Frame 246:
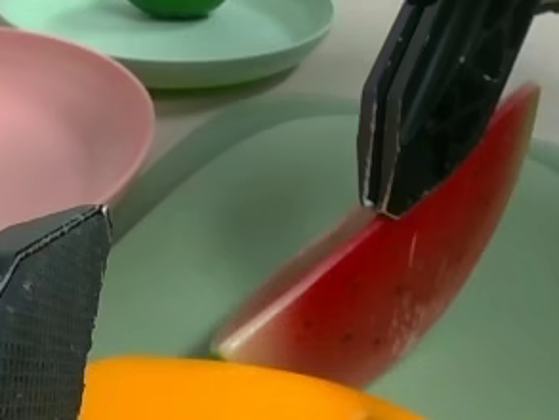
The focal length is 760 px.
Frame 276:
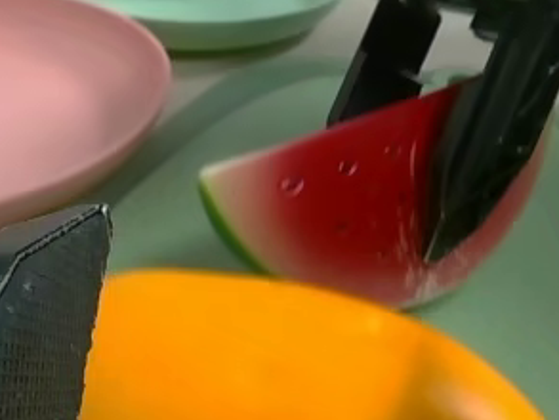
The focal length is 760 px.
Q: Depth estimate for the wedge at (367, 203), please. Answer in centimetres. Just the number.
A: 20.6
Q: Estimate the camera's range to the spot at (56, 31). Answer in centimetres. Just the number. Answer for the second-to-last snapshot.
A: 41.9
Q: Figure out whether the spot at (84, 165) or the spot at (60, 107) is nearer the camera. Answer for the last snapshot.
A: spot at (84, 165)
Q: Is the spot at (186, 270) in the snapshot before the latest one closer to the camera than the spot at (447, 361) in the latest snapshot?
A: No.
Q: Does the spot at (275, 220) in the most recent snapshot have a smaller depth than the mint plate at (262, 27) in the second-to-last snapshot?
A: Yes.
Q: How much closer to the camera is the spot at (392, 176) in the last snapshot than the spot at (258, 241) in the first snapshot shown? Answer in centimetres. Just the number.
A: 6.5
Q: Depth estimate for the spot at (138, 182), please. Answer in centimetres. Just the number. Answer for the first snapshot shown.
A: 30.0
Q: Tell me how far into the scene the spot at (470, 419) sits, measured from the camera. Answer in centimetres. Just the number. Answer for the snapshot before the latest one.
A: 20.6
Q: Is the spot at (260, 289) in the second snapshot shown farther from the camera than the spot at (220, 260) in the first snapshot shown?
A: No.
